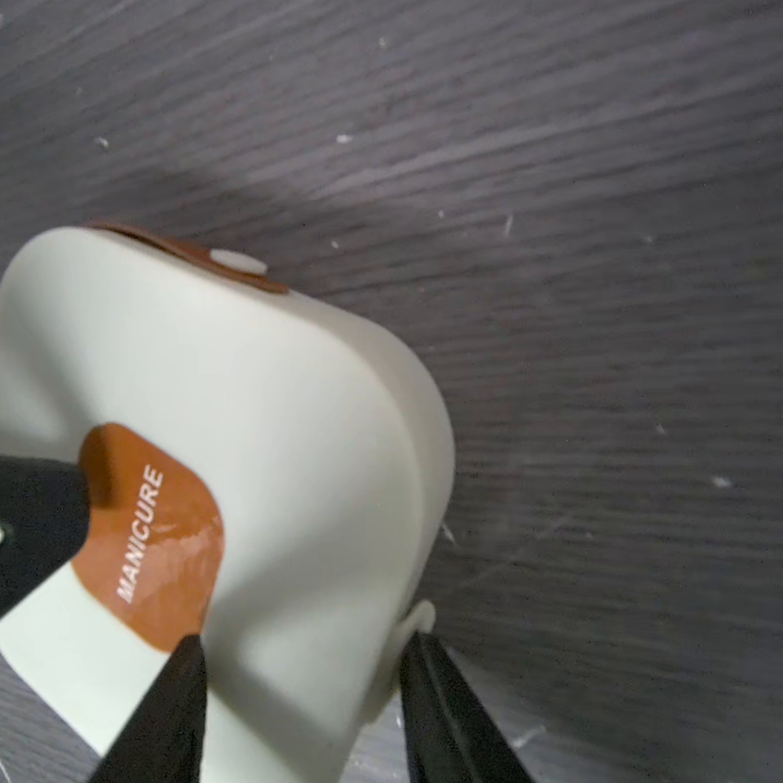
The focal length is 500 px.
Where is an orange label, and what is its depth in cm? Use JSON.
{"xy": [146, 561], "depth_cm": 9.7}
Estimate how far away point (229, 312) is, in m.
0.08
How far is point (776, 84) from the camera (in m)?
0.07
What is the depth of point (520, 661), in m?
0.10
